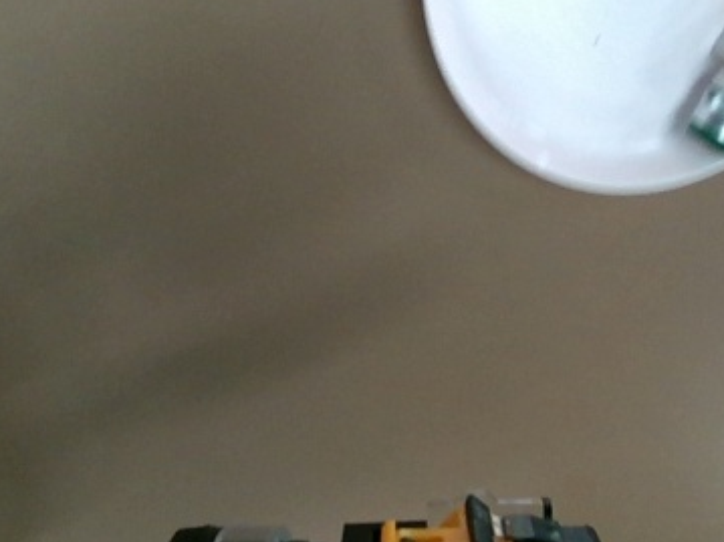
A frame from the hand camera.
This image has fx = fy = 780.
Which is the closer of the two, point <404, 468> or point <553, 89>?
Point <553, 89>
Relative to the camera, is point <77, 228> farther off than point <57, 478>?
No
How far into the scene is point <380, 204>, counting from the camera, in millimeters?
351 millimeters
